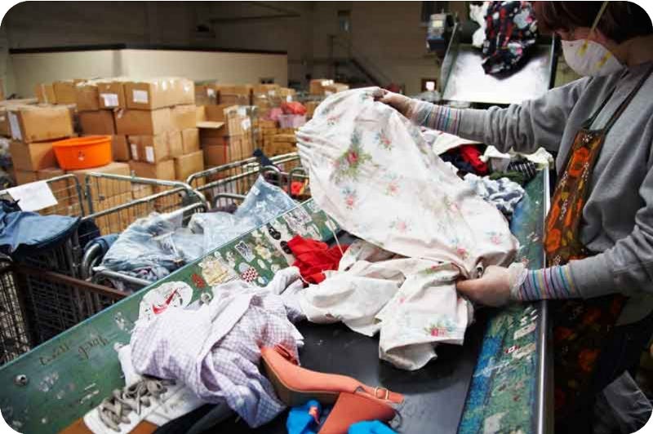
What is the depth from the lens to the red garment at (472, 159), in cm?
272.3
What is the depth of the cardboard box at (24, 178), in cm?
448.0
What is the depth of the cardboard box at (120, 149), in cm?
501.6
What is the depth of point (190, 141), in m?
5.504
